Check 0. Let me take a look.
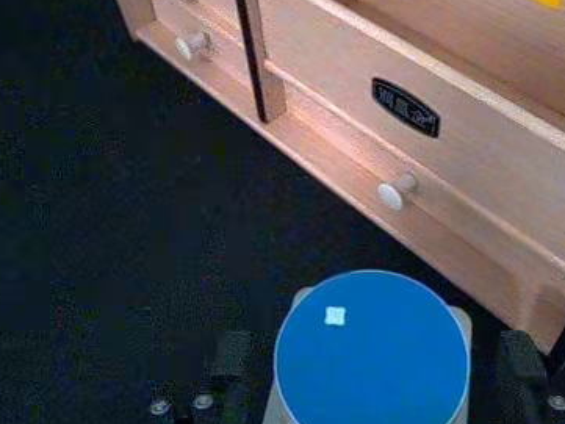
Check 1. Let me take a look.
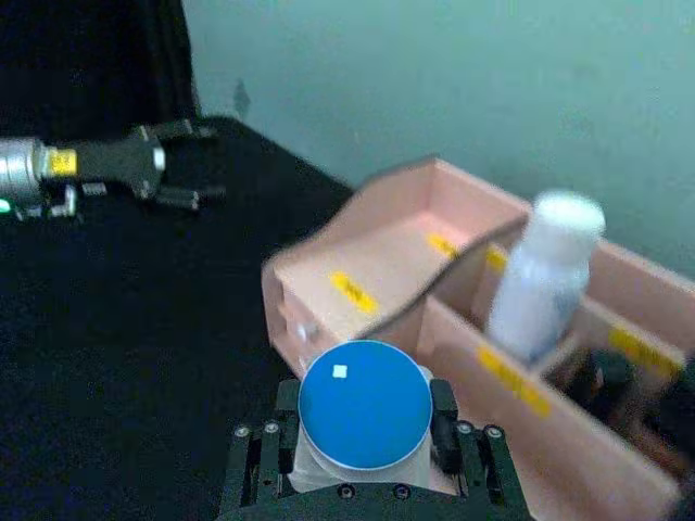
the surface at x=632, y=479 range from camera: 20 cm
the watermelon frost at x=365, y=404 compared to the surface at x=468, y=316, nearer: the watermelon frost at x=365, y=404
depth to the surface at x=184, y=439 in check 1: 32 cm
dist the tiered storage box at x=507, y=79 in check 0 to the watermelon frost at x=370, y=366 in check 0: 14 cm
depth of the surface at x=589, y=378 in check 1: 23 cm
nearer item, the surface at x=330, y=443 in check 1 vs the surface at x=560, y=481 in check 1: the surface at x=330, y=443 in check 1
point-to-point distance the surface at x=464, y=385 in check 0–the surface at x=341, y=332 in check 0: 4 cm
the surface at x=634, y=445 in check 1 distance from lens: 22 cm
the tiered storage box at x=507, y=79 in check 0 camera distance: 24 cm
